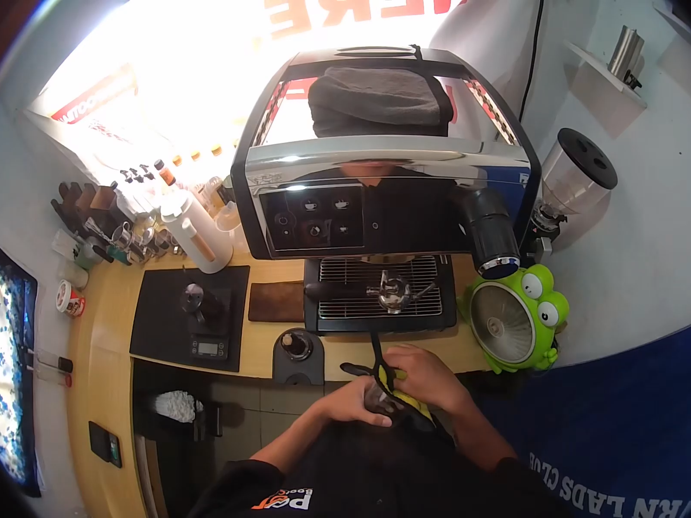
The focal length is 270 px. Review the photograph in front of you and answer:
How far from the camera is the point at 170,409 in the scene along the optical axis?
2.330ft

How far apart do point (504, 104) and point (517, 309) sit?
0.36 m

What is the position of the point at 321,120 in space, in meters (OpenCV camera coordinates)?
(-0.026, -0.140, 0.242)

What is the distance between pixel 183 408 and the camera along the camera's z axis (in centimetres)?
74.7

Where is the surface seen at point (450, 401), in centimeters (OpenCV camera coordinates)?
(14.7, 20.4, 31.8)

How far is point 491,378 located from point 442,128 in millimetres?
789

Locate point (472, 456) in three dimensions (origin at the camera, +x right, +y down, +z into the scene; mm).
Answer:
(193, 305, 290)

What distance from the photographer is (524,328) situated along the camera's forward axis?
403 mm

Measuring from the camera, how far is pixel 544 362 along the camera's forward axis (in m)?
0.37

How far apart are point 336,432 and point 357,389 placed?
8.5cm

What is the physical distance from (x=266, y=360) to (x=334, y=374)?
0.561ft

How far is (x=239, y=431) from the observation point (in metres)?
1.29

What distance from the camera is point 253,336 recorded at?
2.093ft

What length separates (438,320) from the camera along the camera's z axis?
49.9 centimetres

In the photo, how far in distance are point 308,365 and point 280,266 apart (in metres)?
0.28

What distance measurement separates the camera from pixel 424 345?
2.047 feet

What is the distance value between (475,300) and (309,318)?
361 millimetres

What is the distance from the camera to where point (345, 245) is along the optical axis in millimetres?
261
